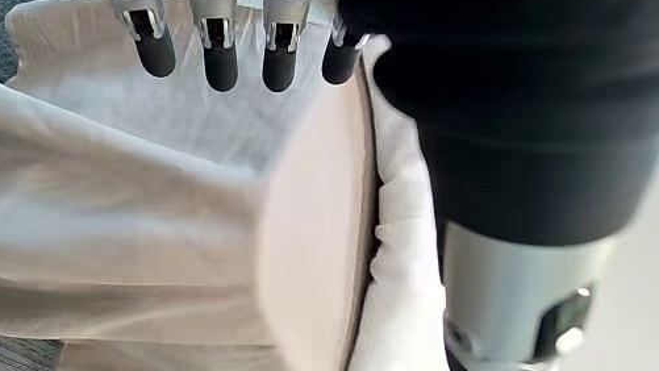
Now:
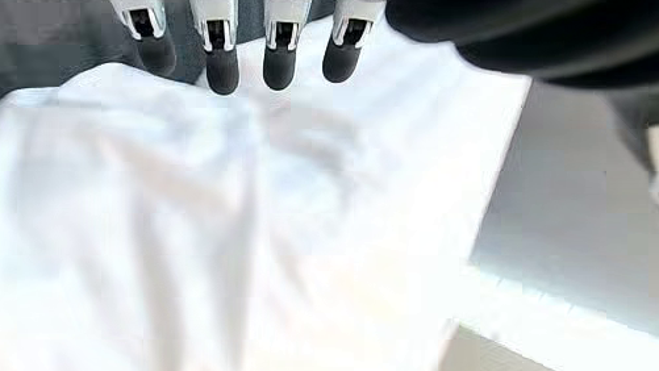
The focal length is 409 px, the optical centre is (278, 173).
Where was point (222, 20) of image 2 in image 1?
on the gripper
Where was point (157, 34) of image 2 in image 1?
on the gripper
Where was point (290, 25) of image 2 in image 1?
on the gripper
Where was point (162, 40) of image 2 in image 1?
on the gripper
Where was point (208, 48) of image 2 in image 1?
on the gripper
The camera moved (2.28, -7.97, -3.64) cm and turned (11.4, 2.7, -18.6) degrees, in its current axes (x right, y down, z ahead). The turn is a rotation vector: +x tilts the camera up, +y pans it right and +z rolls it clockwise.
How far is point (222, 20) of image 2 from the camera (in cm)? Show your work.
Match in image 1: it moves with the camera, so can't triangulate
Depth ≈ 15.5 cm
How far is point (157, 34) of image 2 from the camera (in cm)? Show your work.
Match in image 1: it moves with the camera, so can't triangulate
Depth ≈ 14.8 cm
